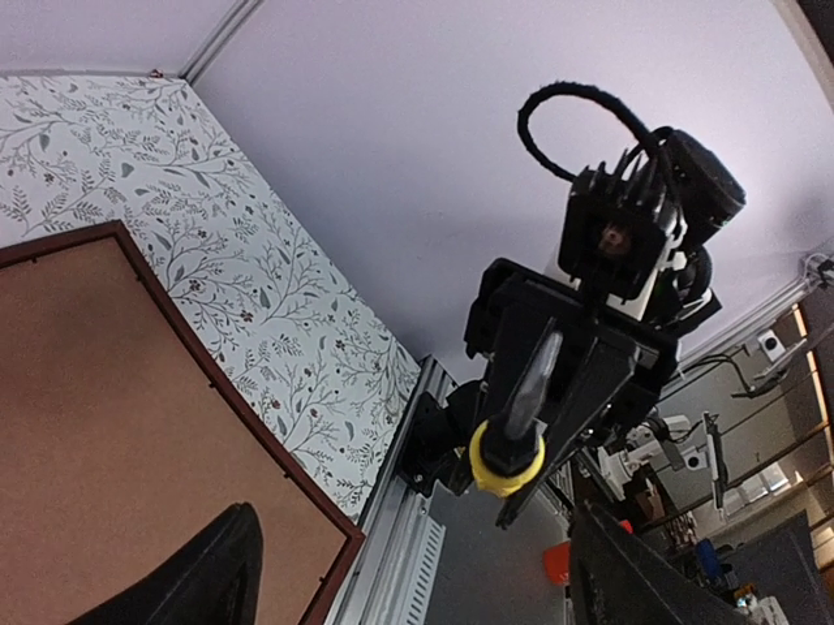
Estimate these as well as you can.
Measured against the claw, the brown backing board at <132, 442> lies left.
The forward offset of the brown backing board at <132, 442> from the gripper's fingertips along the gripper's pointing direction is 0.16m.
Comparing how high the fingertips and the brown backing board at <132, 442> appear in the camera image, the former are lower.
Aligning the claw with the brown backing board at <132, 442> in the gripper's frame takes 0.23m left and 0.14m down.
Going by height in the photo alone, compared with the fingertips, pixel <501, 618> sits lower.
